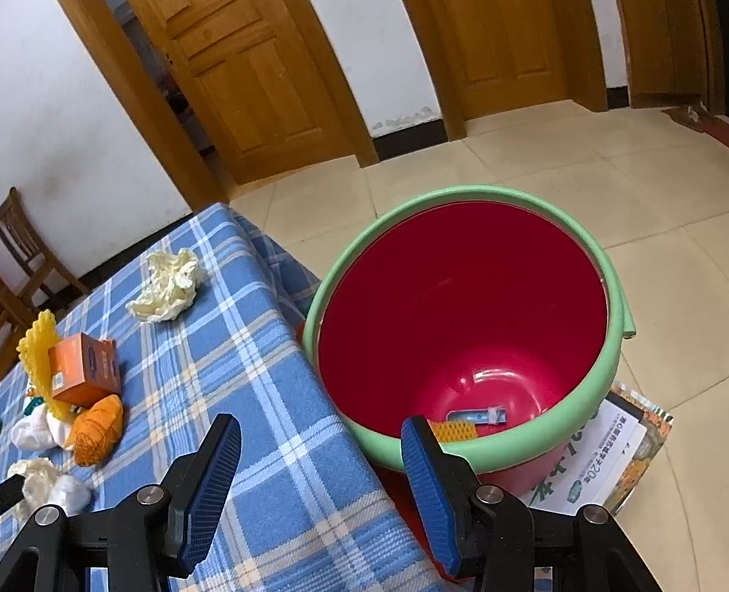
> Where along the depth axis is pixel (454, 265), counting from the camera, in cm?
Somewhere near 37.4 centimeters.
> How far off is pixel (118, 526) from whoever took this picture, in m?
About 0.053 meters.
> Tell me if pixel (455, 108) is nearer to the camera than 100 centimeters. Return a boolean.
false
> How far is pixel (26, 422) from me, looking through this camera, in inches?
Estimated at 8.2 inches.
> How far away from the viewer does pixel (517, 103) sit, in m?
Depth: 1.747 meters.
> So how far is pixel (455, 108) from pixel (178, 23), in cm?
About 149.1 centimeters apart.
